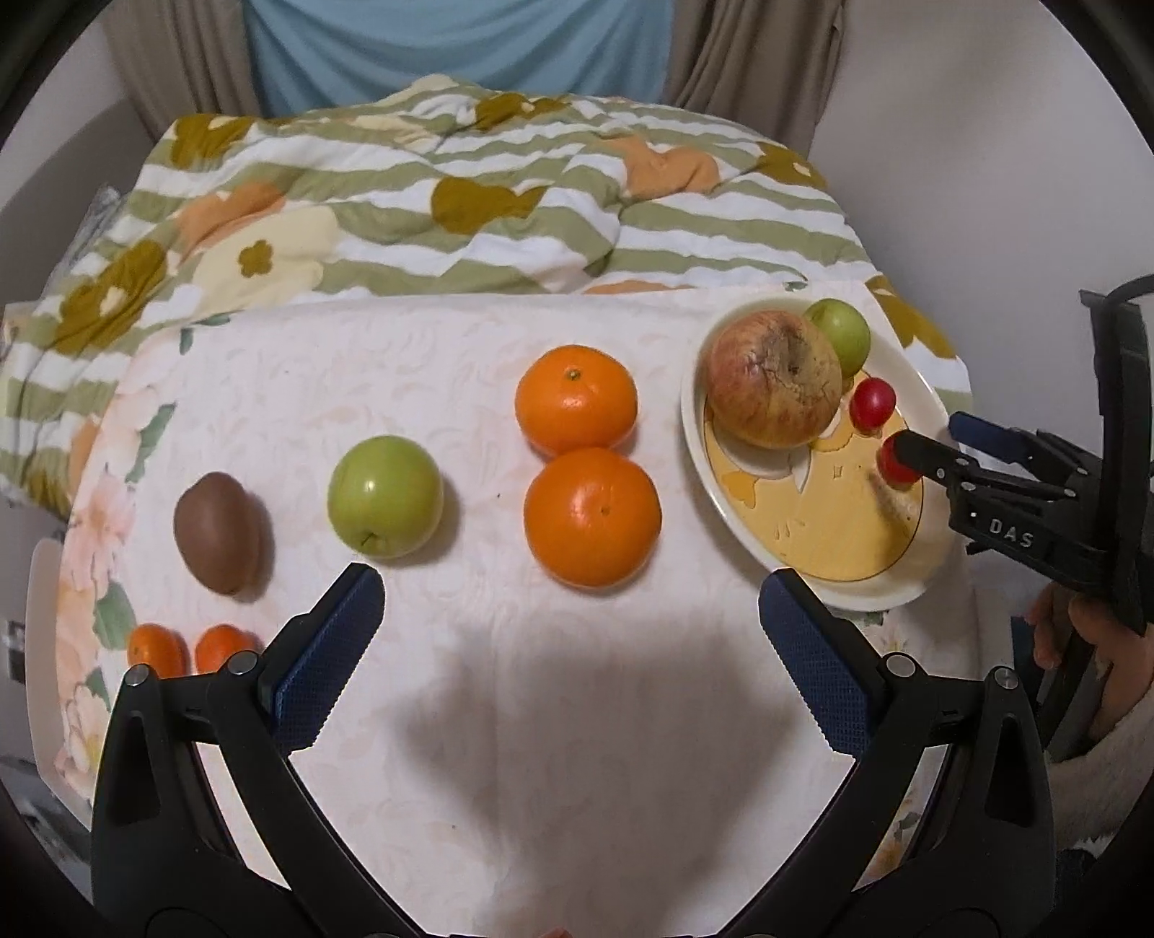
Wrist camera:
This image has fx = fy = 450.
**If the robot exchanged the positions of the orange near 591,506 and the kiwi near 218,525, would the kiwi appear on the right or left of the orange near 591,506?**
Right

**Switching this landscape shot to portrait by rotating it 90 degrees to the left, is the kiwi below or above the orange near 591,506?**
Below

